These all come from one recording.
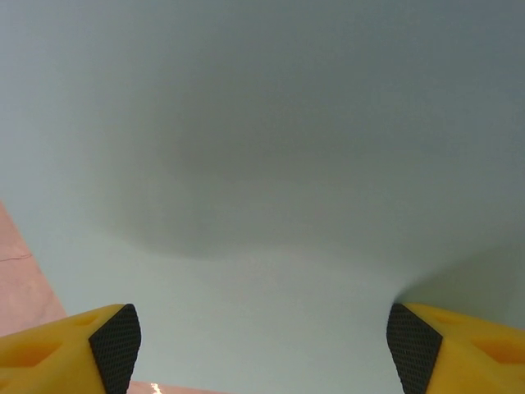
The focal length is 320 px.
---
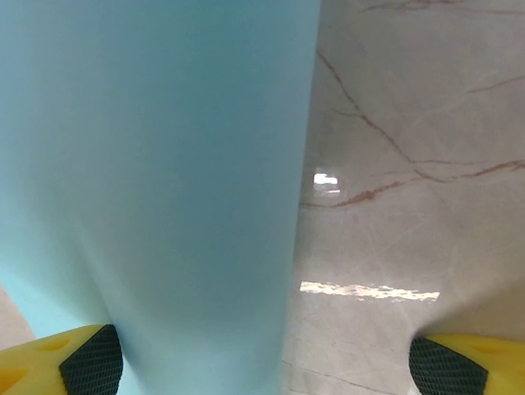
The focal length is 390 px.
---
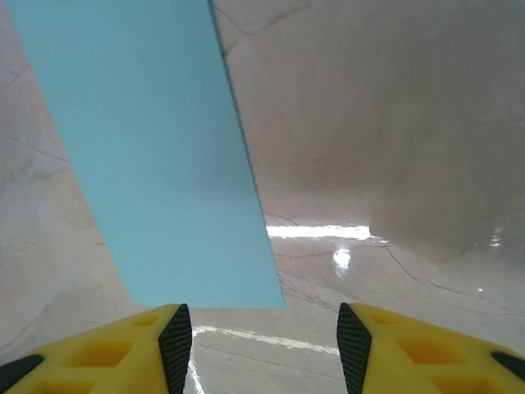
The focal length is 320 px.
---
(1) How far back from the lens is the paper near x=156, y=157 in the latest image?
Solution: Depth: 146 millimeters.
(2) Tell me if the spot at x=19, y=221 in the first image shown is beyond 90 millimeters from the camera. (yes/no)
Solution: Yes
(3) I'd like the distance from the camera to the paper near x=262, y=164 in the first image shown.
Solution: About 84 millimeters.
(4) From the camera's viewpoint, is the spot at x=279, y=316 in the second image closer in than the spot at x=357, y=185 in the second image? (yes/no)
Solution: No
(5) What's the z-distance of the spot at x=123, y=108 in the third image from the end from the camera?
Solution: It's 90 millimeters away.
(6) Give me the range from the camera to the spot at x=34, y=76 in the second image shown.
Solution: I'd say 71 millimeters.
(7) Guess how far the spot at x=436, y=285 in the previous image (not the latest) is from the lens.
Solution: I'd estimate 77 millimeters.
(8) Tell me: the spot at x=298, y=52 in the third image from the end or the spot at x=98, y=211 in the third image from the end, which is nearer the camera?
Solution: The spot at x=298, y=52 in the third image from the end, by the look of it.
